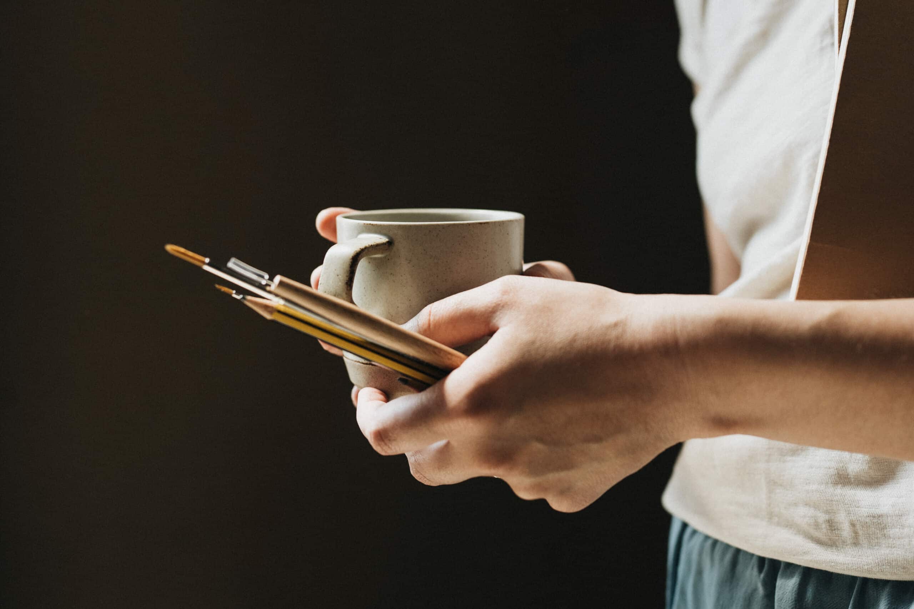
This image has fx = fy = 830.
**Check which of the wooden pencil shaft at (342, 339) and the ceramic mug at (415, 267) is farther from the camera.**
The ceramic mug is farther.

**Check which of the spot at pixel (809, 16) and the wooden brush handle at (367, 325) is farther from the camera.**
The spot at pixel (809, 16) is farther.

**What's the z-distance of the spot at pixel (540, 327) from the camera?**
Roughly 35.3 centimetres.

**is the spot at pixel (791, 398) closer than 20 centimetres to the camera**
No

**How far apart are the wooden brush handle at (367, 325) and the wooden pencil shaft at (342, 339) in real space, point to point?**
I get 2.4 centimetres.

